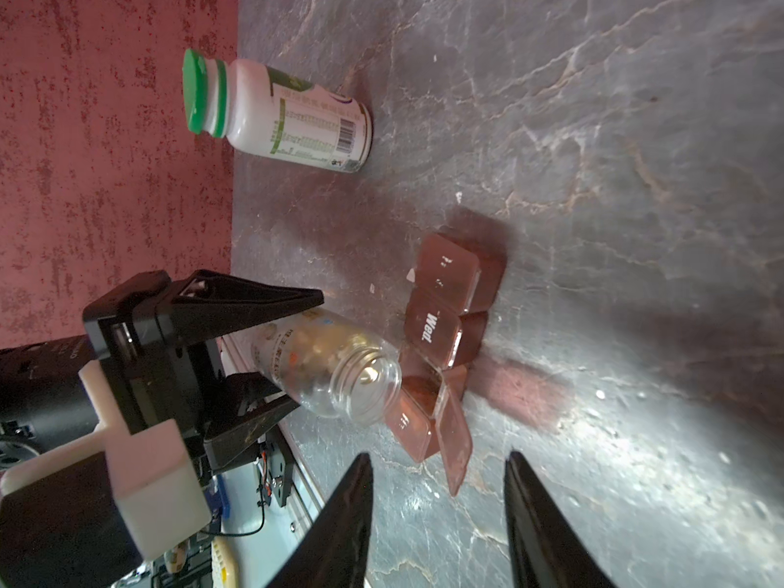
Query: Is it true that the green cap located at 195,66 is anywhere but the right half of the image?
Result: Yes.
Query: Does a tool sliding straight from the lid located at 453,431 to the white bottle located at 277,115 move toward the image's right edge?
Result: No.
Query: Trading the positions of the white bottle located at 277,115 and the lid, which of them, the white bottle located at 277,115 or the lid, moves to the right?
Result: The white bottle.
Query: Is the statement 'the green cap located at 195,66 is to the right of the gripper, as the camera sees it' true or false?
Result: False.
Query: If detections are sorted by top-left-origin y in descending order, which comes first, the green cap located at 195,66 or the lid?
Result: The lid.
